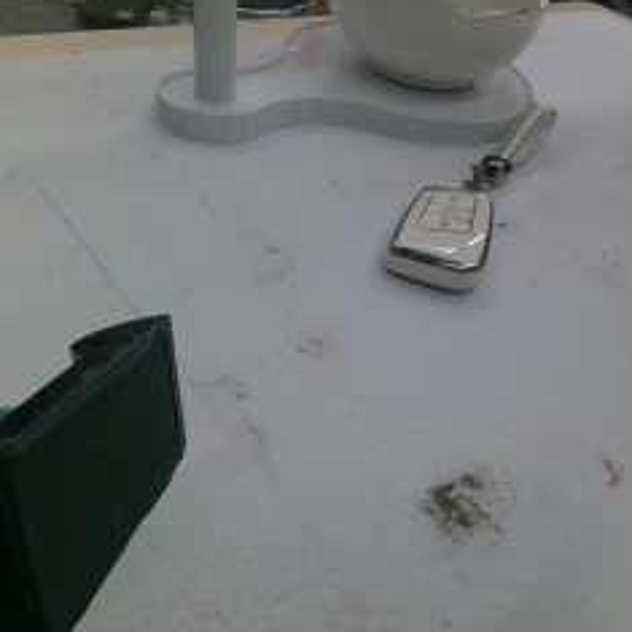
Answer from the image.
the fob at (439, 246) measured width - 0.038 metres.
